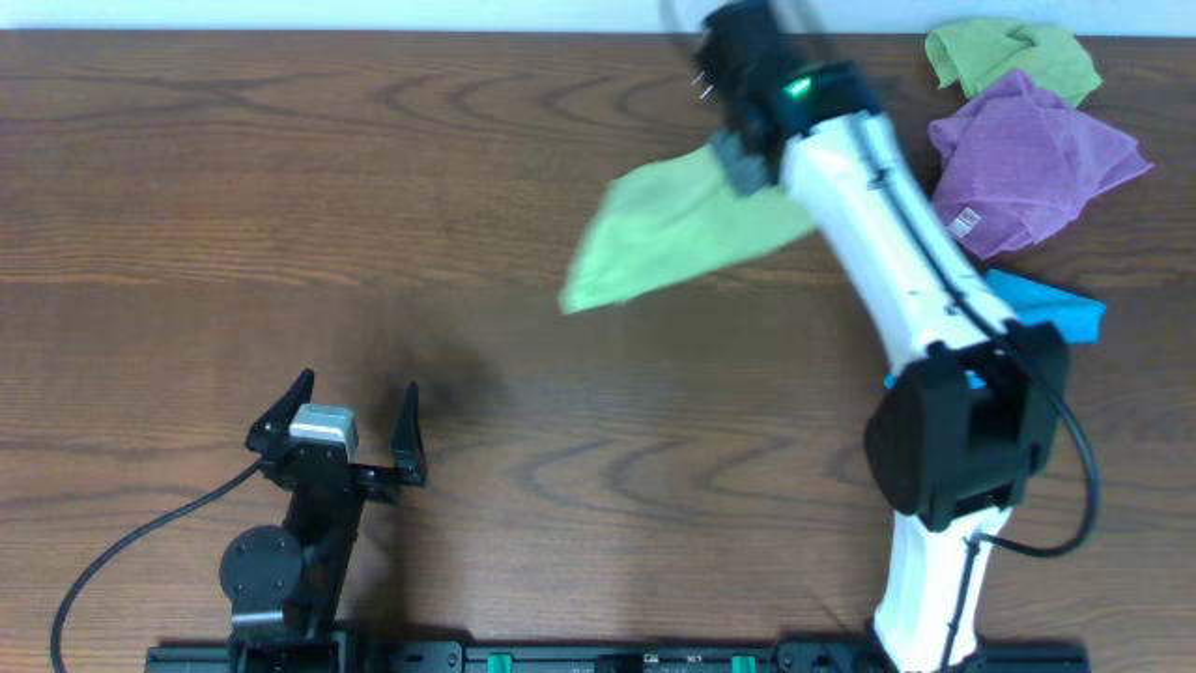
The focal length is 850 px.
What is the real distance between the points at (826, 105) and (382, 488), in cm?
44.2
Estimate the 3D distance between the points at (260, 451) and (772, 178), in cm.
49.7
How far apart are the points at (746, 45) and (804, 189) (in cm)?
12.5
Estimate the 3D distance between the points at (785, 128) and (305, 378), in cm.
45.0
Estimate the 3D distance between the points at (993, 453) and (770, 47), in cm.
32.3
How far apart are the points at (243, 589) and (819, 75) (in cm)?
51.9
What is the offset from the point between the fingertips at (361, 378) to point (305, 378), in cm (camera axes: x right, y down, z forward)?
-4.6, 0.0, -1.0
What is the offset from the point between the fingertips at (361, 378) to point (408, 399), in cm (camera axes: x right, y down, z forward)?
4.5, 1.6, -2.0
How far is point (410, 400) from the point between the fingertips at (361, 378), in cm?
5.5
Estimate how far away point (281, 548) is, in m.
0.587
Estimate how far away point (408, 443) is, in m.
0.693
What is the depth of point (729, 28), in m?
0.641
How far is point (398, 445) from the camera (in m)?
0.690
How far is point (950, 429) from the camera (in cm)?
47.6
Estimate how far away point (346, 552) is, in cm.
67.7
